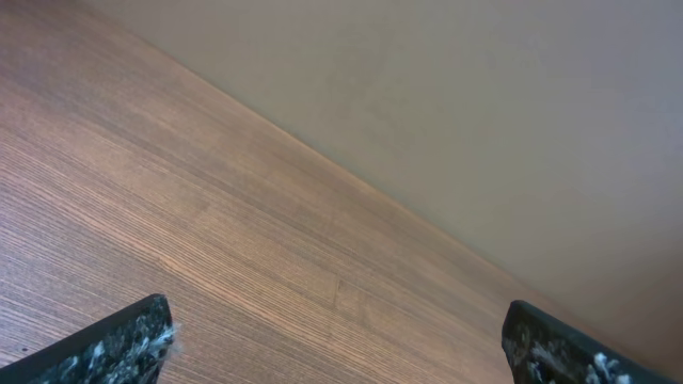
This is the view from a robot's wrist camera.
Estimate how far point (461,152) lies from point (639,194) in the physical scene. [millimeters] 339 mm
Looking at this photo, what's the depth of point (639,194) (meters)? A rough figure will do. 0.62 m
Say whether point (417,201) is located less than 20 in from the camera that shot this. no
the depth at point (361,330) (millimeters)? 348 mm
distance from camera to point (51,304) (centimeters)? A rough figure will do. 21 cm
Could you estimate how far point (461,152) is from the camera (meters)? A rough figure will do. 0.62 m
